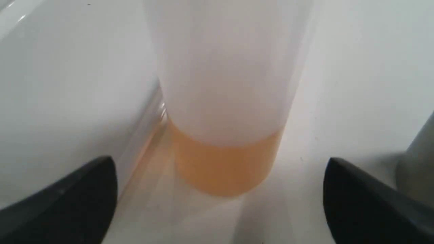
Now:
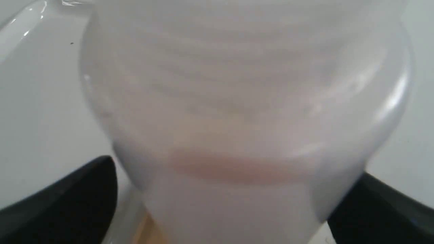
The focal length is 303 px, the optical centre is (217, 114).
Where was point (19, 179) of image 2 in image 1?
[45, 106]
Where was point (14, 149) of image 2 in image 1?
[40, 84]
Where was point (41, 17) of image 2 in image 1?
out of view
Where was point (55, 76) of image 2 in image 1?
[75, 30]
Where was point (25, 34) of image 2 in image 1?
out of view
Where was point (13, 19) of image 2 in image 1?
out of view
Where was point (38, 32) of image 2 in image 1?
out of view
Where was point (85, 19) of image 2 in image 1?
out of view
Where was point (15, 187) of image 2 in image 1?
[42, 112]
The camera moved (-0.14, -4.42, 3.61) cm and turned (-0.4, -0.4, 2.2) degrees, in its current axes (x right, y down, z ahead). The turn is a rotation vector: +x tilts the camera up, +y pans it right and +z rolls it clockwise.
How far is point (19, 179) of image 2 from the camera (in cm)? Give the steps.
In image 1: (45, 106)
Lens distortion: small
Corrected for the turn = (45, 106) rotated by (0.4, 0.4, -2.2) degrees = (48, 110)
Shift in y = 110 - 179 = -69 px
Pixels from centre = 110 - 114 = -4 px
Depth = (focal length * move down - pixels from centre * move ahead) / shift = (303 * (-4.42) - (-4) * 3.61) / (-69) = (-1339.26 - (-14.44)) / (-69) = -1324.82 / (-69) = 19.2 cm
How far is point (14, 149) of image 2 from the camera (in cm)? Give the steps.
In image 1: (40, 84)
Lens distortion: small
Corrected for the turn = (40, 84) rotated by (0.4, 0.4, -2.2) degrees = (42, 89)
Shift in y = 89 - 149 = -60 px
Pixels from centre = 89 - 114 = -25 px
Depth = (focal length * move down - pixels from centre * move ahead) / shift = (303 * (-4.42) - (-25) * 3.61) / (-60) = (-1339.26 - (-90.25)) / (-60) = -1249.01 / (-60) = 20.8 cm
